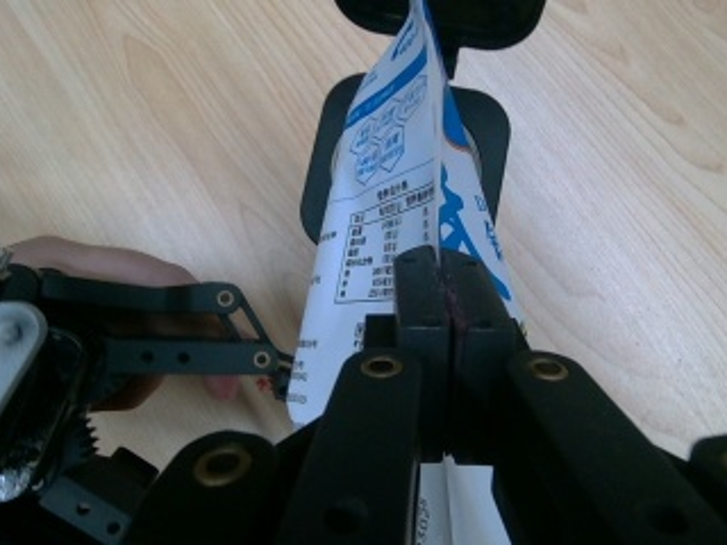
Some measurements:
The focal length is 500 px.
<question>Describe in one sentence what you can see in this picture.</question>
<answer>A black gripper holds the edge of a white and blue printed pouch above a light wood-grain surface, with another black mechanical arm and part of a person's hand at the left.</answer>
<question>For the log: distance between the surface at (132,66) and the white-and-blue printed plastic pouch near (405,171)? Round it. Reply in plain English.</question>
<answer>Best guess: 24 centimetres.</answer>
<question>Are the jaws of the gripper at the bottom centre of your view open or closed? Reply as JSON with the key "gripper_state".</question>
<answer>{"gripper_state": "closed"}</answer>
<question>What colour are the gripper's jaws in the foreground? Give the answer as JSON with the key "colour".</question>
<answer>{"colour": "black"}</answer>
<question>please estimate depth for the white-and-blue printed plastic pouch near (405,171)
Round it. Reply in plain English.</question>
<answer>Its depth is about 12 centimetres.</answer>
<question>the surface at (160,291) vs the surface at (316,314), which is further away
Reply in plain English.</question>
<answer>That's the surface at (160,291).</answer>
